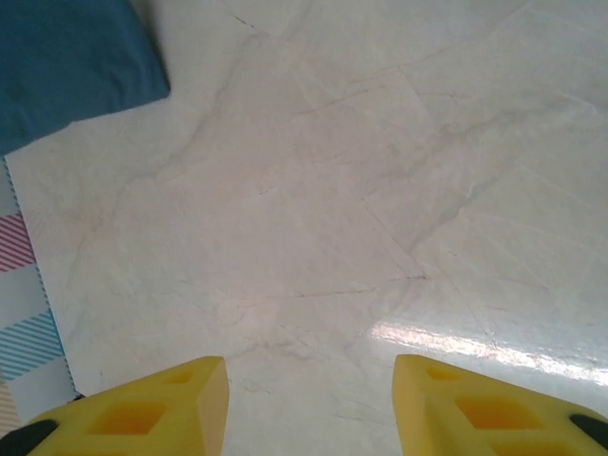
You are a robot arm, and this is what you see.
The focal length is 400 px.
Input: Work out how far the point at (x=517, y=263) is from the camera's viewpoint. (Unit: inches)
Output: 7.8 inches
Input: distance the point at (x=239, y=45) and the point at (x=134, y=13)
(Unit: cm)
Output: 10.4 centimeters
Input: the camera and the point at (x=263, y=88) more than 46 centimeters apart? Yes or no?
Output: No
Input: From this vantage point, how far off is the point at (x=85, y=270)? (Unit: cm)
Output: 51.0 centimeters
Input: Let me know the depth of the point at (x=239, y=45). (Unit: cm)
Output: 26.5 centimeters
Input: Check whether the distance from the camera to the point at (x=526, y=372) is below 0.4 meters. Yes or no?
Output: Yes
